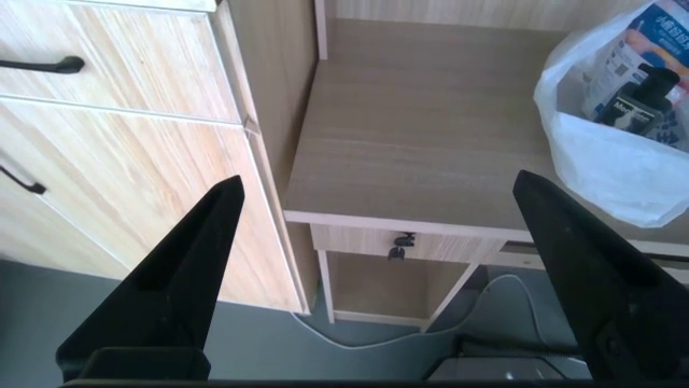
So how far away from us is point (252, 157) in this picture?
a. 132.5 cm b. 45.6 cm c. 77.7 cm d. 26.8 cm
b
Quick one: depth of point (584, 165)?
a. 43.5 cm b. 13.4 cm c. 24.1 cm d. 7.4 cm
a
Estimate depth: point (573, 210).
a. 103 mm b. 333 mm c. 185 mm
a
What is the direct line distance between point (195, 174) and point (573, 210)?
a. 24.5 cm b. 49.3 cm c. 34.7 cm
b
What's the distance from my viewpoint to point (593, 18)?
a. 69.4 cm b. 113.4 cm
a
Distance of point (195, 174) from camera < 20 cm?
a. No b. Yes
a
